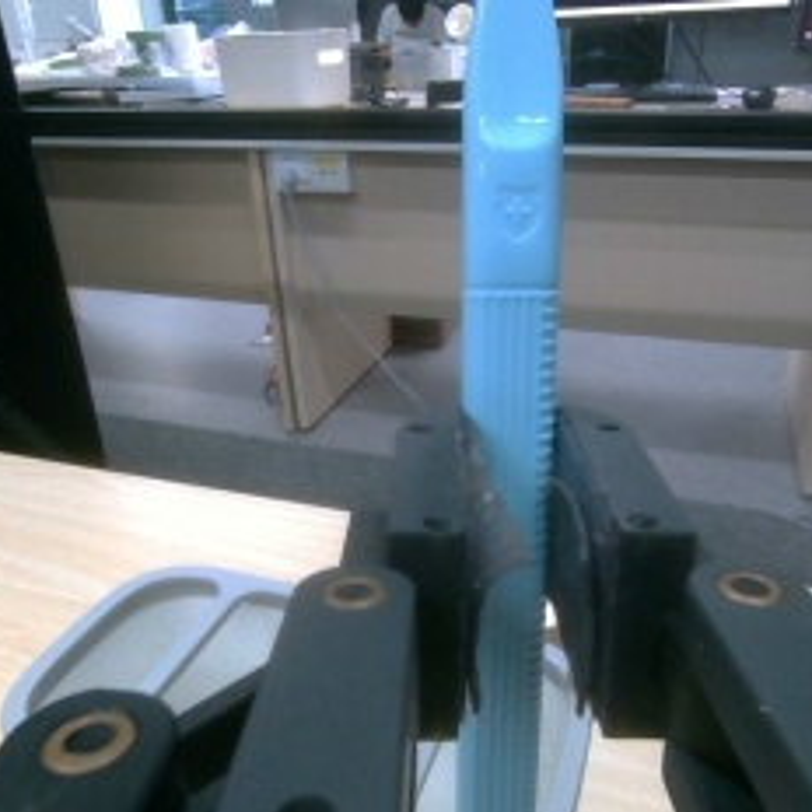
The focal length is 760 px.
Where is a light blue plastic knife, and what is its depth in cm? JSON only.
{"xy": [512, 85], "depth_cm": 8.6}
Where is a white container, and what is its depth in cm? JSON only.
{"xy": [285, 68], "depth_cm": 130.7}
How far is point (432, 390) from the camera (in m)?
2.020
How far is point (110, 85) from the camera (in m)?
1.506
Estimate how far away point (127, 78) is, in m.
1.575
